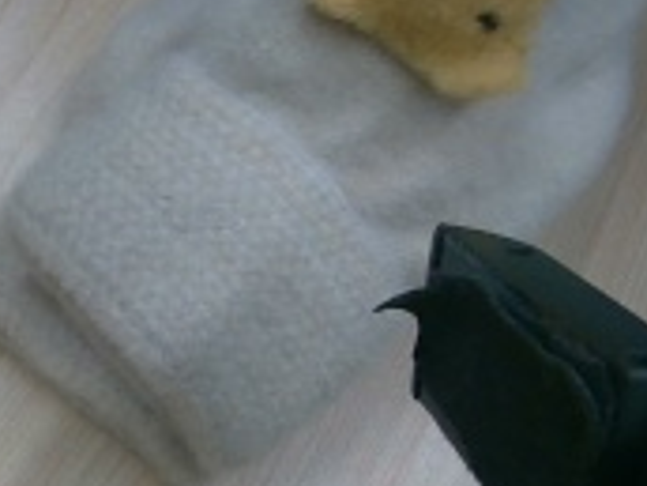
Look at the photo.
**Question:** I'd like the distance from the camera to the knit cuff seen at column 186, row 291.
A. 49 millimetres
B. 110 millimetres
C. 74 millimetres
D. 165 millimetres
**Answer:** D. 165 millimetres

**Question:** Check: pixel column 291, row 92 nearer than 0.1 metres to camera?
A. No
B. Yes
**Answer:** A. No

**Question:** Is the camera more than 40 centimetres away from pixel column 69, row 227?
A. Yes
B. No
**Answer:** B. No

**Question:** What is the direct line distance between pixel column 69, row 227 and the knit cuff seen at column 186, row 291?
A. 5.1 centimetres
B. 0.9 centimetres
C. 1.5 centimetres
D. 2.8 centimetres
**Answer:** D. 2.8 centimetres

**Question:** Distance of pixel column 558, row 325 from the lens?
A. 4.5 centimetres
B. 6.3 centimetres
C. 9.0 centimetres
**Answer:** C. 9.0 centimetres

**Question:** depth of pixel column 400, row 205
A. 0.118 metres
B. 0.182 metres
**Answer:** B. 0.182 metres

